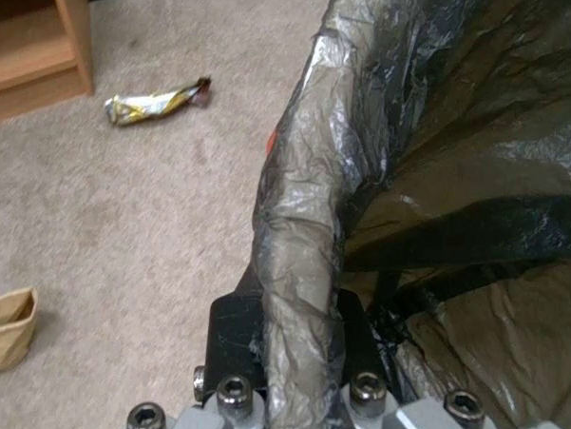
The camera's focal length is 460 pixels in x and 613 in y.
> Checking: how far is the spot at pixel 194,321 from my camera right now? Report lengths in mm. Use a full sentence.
The spot at pixel 194,321 sits 669 mm from the camera.
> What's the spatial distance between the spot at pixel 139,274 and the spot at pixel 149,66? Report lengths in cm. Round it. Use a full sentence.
Measured point to point, the spot at pixel 139,274 and the spot at pixel 149,66 are 44 cm apart.
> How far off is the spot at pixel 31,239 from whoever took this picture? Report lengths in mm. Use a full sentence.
The z-distance from the camera to the spot at pixel 31,239 is 760 mm.
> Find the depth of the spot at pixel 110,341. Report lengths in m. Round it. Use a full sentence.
The z-distance from the camera to the spot at pixel 110,341 is 0.65 m.
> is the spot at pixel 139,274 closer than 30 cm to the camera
No.
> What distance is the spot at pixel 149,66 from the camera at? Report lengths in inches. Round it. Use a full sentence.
The spot at pixel 149,66 sits 40 in from the camera.
